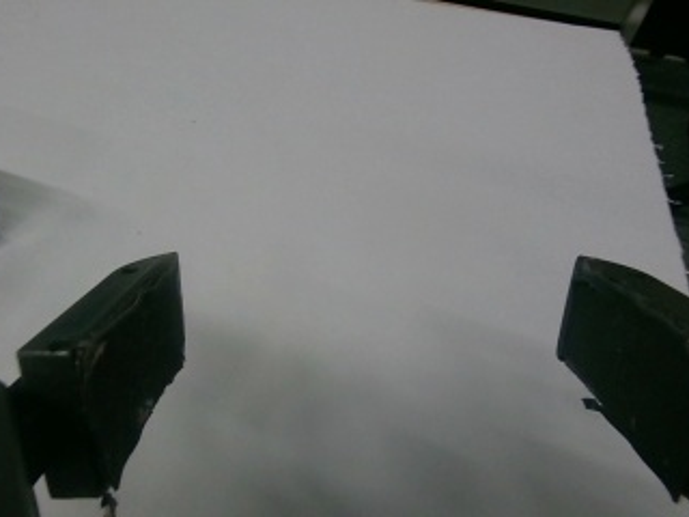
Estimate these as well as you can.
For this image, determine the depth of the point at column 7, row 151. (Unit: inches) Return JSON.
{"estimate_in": 7.5}
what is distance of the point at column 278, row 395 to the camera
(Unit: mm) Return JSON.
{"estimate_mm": 129}
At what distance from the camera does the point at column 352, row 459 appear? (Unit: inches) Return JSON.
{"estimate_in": 4.7}
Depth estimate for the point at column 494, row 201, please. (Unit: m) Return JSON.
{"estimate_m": 0.194}
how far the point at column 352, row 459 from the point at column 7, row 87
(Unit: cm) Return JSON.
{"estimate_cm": 24.2}
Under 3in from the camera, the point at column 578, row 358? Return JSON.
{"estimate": false}
